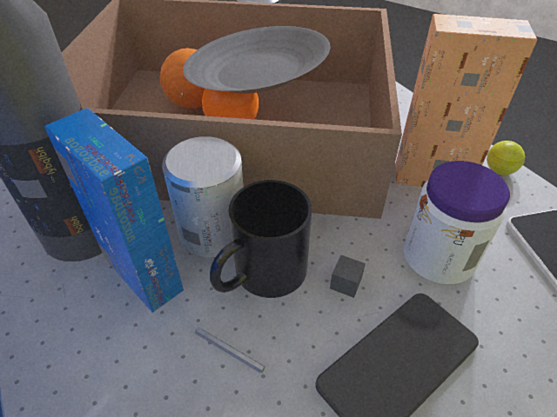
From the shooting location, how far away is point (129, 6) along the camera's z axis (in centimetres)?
66.5

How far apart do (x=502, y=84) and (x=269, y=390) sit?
1.198 ft

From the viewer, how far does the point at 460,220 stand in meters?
0.38

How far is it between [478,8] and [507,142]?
2.38m

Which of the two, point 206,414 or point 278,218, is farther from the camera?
point 278,218

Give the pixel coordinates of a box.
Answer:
(118, 204)

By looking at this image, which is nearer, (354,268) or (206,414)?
(206,414)

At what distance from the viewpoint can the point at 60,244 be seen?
0.45m

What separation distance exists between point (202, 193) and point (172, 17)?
398 mm

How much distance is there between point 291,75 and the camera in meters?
0.54

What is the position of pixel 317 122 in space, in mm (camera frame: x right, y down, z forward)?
(56, -124, 638)

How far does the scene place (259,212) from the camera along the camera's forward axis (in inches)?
17.72

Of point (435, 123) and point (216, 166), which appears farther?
point (435, 123)

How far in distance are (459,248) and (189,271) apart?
266mm

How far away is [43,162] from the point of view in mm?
375

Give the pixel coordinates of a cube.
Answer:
[347, 275]

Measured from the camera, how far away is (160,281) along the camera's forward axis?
16.03 inches

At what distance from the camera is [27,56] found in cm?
32.2

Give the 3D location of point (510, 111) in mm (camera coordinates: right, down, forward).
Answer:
(1007, -421, 1919)

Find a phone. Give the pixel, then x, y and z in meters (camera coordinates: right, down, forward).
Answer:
(398, 362), at (0.104, 0.134, 0.383)
